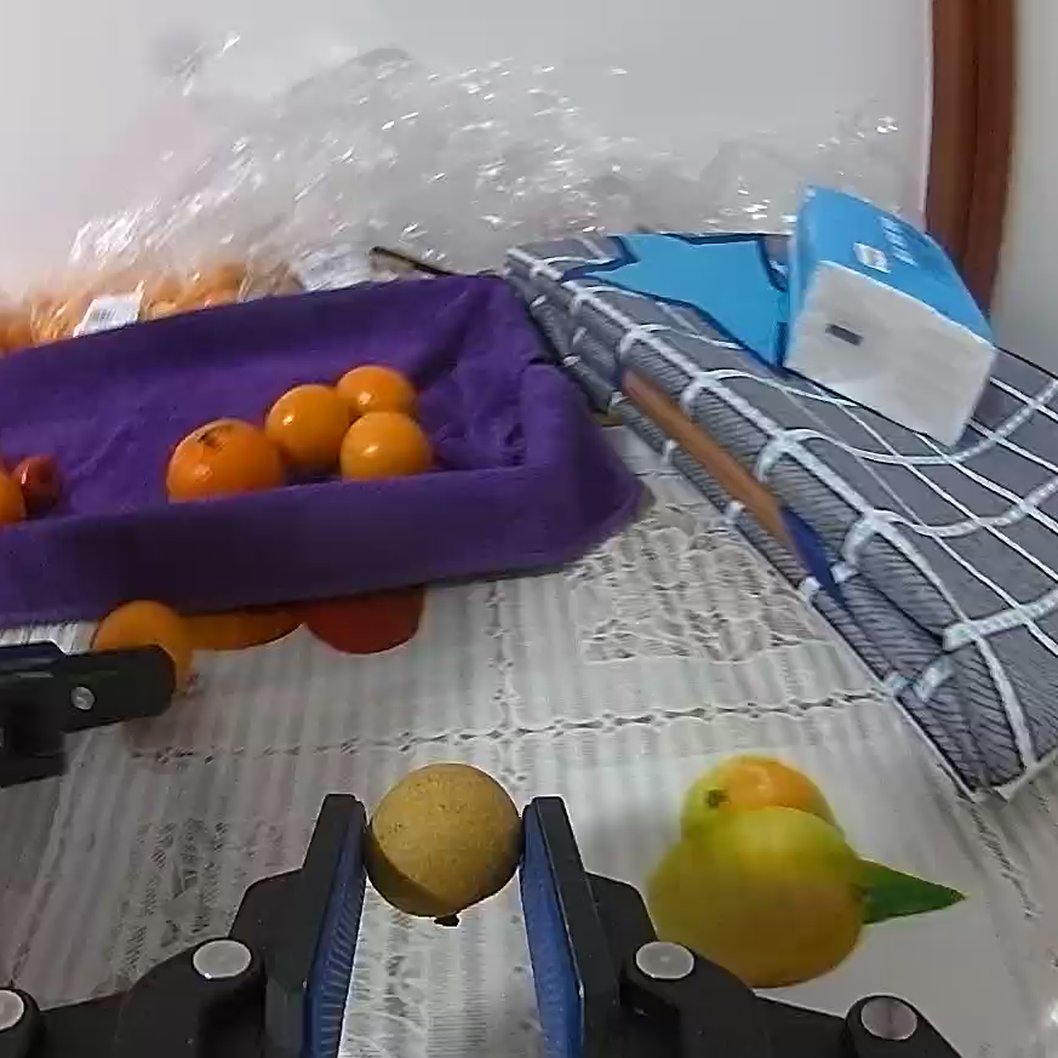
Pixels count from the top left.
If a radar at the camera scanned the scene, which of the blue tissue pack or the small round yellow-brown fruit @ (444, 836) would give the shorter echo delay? the small round yellow-brown fruit
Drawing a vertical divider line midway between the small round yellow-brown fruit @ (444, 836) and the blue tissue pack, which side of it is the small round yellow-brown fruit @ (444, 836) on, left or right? left
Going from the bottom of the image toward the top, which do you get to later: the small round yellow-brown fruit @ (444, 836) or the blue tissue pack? the blue tissue pack
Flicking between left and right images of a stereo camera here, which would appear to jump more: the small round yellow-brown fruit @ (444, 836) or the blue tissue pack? the small round yellow-brown fruit
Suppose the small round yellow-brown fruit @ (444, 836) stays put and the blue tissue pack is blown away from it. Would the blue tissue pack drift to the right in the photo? yes
